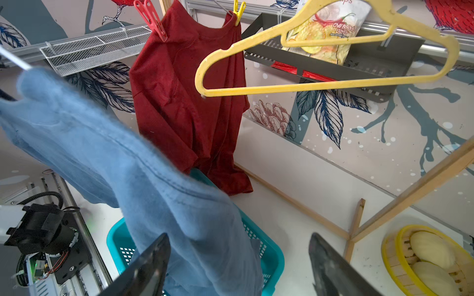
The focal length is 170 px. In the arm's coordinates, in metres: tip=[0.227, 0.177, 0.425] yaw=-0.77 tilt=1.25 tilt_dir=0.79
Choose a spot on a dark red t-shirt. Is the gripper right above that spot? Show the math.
Dark red t-shirt: at (190, 125)
Going straight down, the gripper lands: below the picture
Gap right in the picture ≈ -0.103 m
Gap up in the picture ≈ 0.253 m
Picture right, in the arm's axes = (cos(yaw), sin(yaw)) = (cos(-0.77), sin(-0.77)) = (0.718, -0.696)
Picture up, in the arm's axes = (-sin(yaw), cos(yaw)) = (0.696, 0.718)
Move = gap right × picture right + gap up × picture up = -0.103 × (0.718, -0.696) + 0.253 × (0.696, 0.718) = (0.102, 0.253) m
Target = tip + move = (0.227, 0.177) + (0.102, 0.253) = (0.329, 0.430) m
Length of the move = √(0.102² + 0.253²) = 0.273 m
Lined up (within 0.02 m)? 0.273 ≥ 0.02, so no
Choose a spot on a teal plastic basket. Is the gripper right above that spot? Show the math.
Teal plastic basket: at (120, 244)
Going straight down, the gripper lands: below the picture
Gap right in the picture ≈ -0.275 m
Gap up in the picture ≈ 0.093 m
Picture right, in the arm's axes = (cos(yaw), sin(yaw)) = (cos(-0.77), sin(-0.77)) = (0.718, -0.696)
Picture up, in the arm's axes = (-sin(yaw), cos(yaw)) = (0.696, 0.718)
Move = gap right × picture right + gap up × picture up = -0.275 × (0.718, -0.696) + 0.093 × (0.696, 0.718) = (-0.133, 0.258) m
Target = tip + move = (0.227, 0.177) + (-0.133, 0.258) = (0.094, 0.435) m
Length of the move = √((-0.133)² + 0.258²) = 0.290 m
Lined up (within 0.02 m)? 0.290 ≥ 0.02, so no
